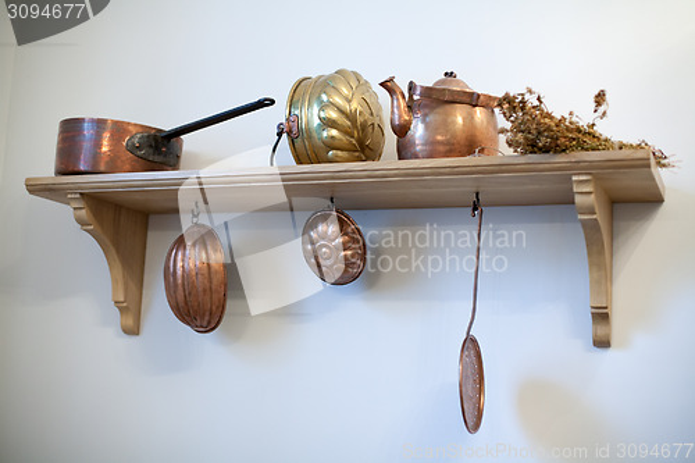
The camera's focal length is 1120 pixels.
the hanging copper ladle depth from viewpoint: 2.09m
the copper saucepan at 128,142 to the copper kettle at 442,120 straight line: 0.63m
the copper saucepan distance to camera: 2.20m
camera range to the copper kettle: 2.03m
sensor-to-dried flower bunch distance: 1.87m
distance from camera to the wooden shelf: 2.08m
